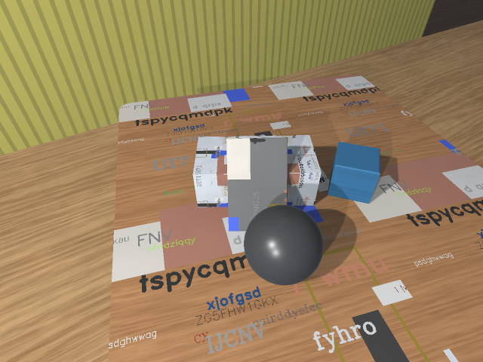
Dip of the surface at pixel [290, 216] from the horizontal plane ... 9 deg
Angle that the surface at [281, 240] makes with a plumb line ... 56 deg
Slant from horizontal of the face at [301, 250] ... 49 deg
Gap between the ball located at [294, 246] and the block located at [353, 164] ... 65 mm
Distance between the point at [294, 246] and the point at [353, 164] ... 117 mm
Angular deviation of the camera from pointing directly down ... 48 deg
